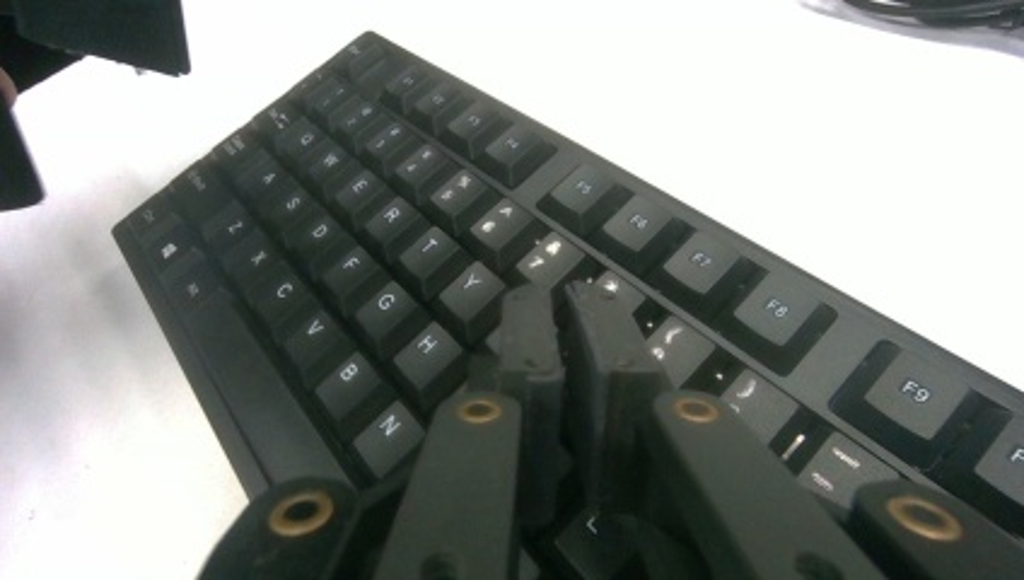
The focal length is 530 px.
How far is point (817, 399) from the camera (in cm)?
10.4
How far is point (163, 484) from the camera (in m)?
0.150
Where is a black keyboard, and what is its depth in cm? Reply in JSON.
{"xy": [329, 252], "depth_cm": 15.5}
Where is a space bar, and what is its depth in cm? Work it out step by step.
Pixel: (288, 453)
Endpoints: (233, 419), (286, 385)
Size in pixels = sqrt((286 - 233)^2 + (419 - 385)^2) = 63 px
Real size ≈ 1.6 cm
Depth = focal length * real size / size in pixels = 530 * 1.6 / 63 = 13.5 cm
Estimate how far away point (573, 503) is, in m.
0.088
